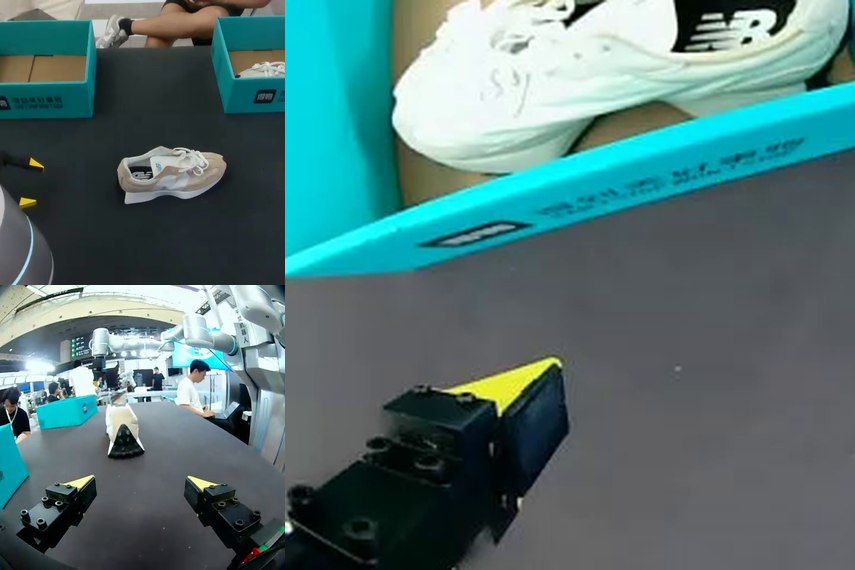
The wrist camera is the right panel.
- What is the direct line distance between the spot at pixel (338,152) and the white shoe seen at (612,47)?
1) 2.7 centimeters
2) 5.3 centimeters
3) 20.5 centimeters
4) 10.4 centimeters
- 3
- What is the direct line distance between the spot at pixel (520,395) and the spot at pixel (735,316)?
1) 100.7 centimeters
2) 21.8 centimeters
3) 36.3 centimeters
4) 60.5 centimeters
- 2
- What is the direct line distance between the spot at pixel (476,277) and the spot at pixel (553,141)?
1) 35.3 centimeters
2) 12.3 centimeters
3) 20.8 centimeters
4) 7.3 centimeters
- 2
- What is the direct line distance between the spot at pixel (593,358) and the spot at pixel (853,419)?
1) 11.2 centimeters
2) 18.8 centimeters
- 2
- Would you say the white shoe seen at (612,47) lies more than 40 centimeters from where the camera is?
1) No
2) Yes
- 1
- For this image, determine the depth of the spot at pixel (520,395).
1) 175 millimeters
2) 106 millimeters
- 2
